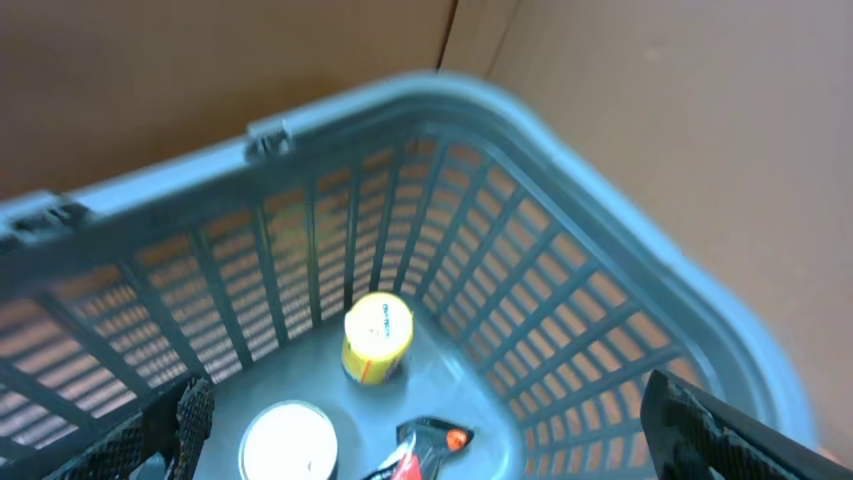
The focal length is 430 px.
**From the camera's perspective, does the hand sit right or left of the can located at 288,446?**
Right

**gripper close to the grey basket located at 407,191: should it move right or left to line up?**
Left

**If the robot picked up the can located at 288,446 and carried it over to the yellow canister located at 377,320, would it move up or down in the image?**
Up

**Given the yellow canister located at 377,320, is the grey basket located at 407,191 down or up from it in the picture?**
Up

